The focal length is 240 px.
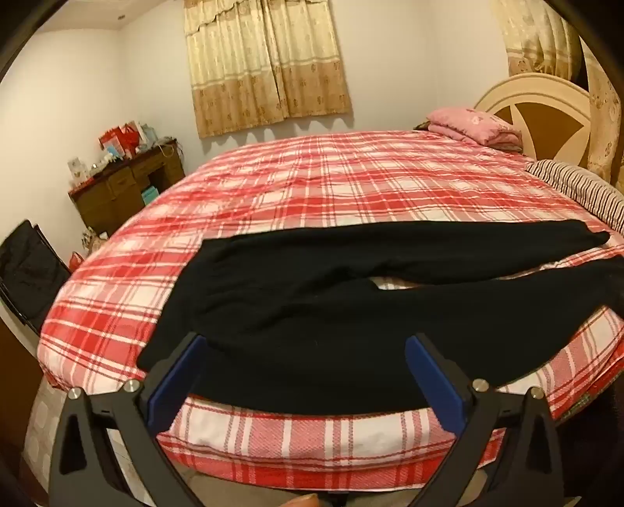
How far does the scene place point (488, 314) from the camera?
0.206m

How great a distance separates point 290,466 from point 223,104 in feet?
8.307

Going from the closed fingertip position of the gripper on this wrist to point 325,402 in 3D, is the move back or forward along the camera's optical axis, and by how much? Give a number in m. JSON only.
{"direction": "forward", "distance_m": 0.058}

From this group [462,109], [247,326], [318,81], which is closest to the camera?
[247,326]

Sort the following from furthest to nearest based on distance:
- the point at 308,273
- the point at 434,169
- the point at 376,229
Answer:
the point at 434,169
the point at 376,229
the point at 308,273

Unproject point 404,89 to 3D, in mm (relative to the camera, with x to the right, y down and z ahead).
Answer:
(954, -1690, 1676)

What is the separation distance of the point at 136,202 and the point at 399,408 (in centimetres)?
211.0

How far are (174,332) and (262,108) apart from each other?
2253mm

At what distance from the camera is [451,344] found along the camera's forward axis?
197 mm

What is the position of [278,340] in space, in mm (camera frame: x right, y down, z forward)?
(-26, 76, 234)

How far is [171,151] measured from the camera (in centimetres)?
196.7

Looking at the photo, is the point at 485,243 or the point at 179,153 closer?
the point at 485,243

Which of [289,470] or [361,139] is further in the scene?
[361,139]

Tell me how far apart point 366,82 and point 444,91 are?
780mm

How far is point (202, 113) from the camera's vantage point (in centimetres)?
187.0

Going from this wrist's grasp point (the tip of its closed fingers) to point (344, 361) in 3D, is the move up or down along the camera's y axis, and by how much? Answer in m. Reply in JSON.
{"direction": "down", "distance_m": 0.055}

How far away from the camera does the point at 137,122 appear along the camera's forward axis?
5.629ft

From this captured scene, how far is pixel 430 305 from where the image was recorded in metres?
0.233

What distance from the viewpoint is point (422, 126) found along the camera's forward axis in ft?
5.065

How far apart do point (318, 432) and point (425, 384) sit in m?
0.140

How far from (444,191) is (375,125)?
1.934 metres

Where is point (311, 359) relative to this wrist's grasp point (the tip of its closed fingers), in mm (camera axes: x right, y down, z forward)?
(6, 54, 85)

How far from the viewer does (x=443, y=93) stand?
1562 millimetres

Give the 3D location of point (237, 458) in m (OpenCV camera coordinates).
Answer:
(-0.064, 0.183, 0.167)

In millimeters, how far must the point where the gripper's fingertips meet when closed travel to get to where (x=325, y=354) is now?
102

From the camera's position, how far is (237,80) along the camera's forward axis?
1686 millimetres
